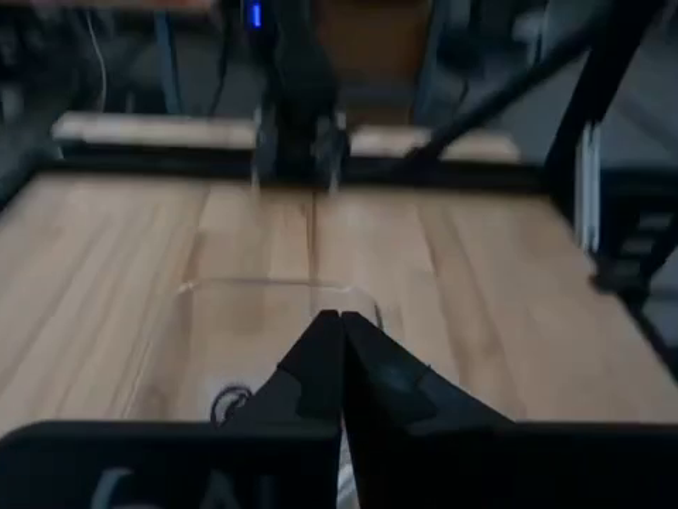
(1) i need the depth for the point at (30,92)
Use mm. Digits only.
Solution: 2775
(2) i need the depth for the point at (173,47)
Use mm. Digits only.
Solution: 2257
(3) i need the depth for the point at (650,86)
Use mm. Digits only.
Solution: 3140
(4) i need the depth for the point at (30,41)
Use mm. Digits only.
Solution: 2793
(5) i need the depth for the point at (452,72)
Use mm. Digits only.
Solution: 2690
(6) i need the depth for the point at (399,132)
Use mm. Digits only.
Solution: 791
